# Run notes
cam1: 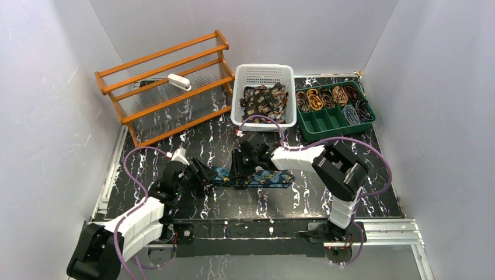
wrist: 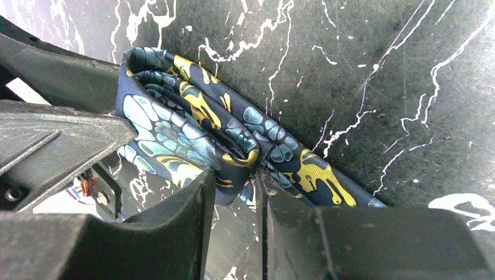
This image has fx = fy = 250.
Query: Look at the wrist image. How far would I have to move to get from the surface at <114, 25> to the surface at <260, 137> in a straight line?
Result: 149 mm
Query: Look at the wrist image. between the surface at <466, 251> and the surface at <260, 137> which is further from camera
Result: the surface at <260, 137>
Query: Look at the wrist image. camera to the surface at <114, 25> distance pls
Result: 191 mm
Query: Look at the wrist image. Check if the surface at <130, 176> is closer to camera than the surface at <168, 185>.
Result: no
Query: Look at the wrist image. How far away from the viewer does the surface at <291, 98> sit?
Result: 130 mm
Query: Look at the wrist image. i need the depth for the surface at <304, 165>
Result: 131 mm
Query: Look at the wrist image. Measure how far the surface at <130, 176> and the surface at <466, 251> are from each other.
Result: 287 mm
